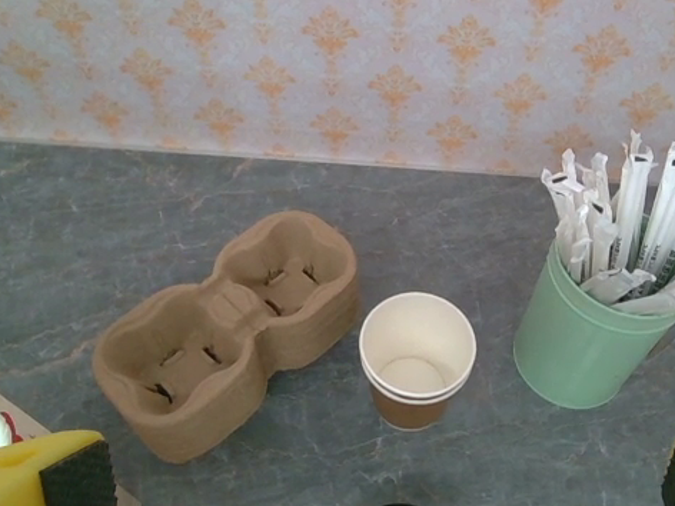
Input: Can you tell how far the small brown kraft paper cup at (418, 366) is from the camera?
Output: 498 mm from the camera.
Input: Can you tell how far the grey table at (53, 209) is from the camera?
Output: 662 mm from the camera.
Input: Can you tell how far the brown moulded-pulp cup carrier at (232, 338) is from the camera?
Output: 435 mm from the camera.
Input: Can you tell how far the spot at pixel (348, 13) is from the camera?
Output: 569 mm from the camera.
